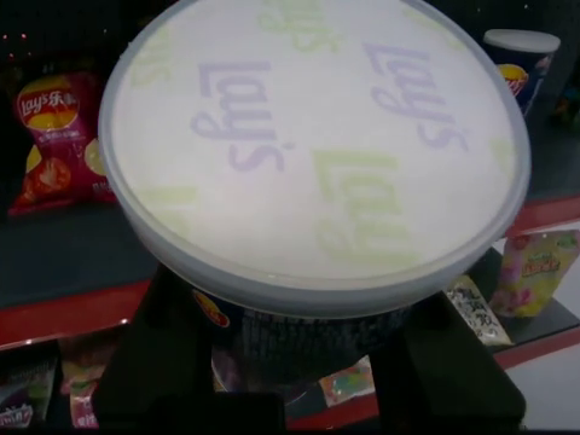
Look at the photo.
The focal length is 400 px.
Comparing how far the point at column 502, row 40 and the point at column 534, row 389 are from the camera, the nearer is the point at column 502, row 40.
The point at column 70, row 412 and the point at column 576, row 90 differ in depth, and the closer of them is the point at column 70, row 412.
The segment joining the point at column 525, row 382 and the point at column 561, row 94 has a length of 1.031 m.
